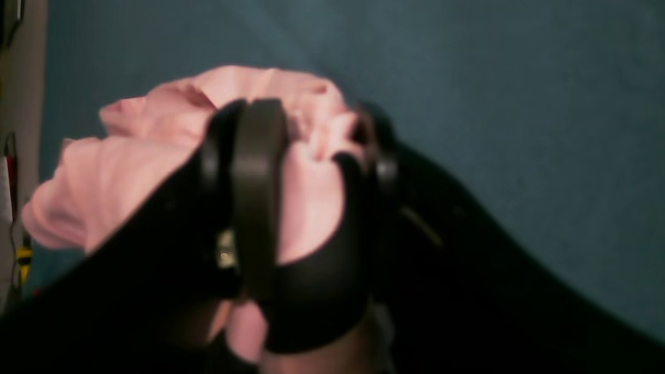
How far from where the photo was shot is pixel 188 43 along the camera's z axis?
249 mm

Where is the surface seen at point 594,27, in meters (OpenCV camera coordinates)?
(0.056, -0.034, 0.101)

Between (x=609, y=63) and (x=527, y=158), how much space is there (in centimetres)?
2.6

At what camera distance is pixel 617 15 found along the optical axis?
97mm

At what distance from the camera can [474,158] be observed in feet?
0.404

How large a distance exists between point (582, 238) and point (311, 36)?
0.115 meters

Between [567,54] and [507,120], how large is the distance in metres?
0.020

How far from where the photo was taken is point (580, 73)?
0.339ft

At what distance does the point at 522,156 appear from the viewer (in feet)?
0.374

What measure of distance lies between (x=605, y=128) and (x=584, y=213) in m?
0.019

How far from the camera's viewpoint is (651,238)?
0.095m

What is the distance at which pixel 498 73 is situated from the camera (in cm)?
11.8

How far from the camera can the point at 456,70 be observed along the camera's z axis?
12.7 centimetres

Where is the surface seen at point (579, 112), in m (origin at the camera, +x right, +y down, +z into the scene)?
(0.054, -0.016, 0.104)

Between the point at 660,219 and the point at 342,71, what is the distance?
10.1cm

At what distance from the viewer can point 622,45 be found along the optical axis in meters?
0.097

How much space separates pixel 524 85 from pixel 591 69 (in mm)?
15

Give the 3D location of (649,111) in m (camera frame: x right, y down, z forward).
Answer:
(0.063, -0.015, 0.095)
